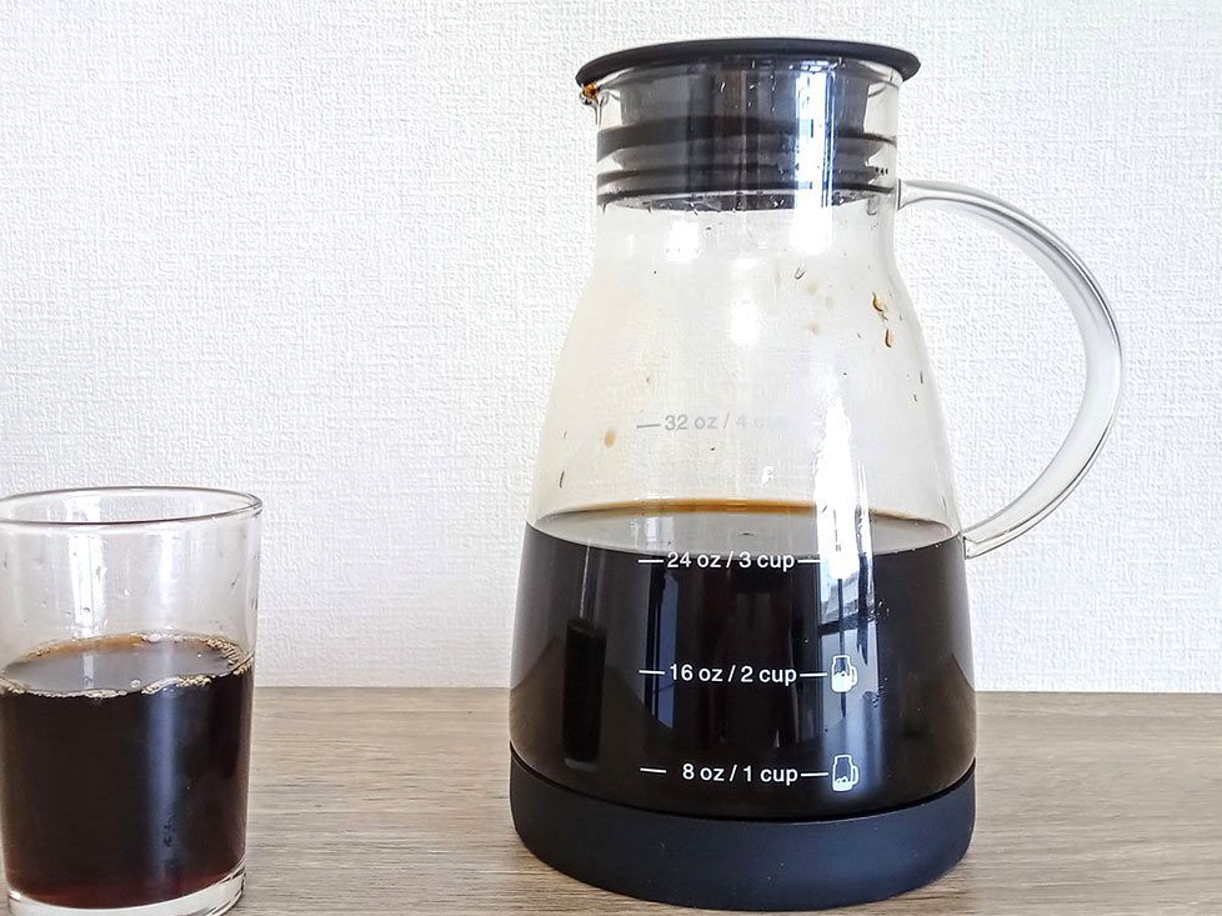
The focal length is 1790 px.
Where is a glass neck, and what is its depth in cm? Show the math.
Position in the image: (745, 136)
Edges: (599, 140), (895, 129)
Apparent span = sqrt((895 - 599)^2 + (140 - 129)^2) = 296 px
Actual span ≈ 7.2 cm
Depth = focal length * actual span / apparent span = 1790 * 7.2 / 296 = 43.5 cm
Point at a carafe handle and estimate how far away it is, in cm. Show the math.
Position in the image: (1093, 345)
Edges: (1018, 210), (1063, 497)
Apparent span = sqrt((1063 - 1018)^2 + (497 - 210)^2) = 291 px
Actual span ≈ 7.6 cm
Depth = focal length * actual span / apparent span = 1790 * 7.6 / 291 = 46.7 cm
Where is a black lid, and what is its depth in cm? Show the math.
Position in the image: (747, 49)
Edges: (579, 71), (916, 56)
Apparent span = sqrt((916 - 579)^2 + (71 - 56)^2) = 337 px
Actual span ≈ 7.9 cm
Depth = focal length * actual span / apparent span = 1790 * 7.9 / 337 = 42.0 cm
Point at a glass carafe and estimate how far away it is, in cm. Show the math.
Position in the image: (760, 496)
Edges: (737, 901), (782, 46)
Apparent span = sqrt((782 - 737)^2 + (901 - 46)^2) = 856 px
Actual span ≈ 21.0 cm
Depth = focal length * actual span / apparent span = 1790 * 21.0 / 856 = 43.9 cm
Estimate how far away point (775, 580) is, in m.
0.424
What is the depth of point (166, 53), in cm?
63.2
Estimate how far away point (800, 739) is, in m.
0.424
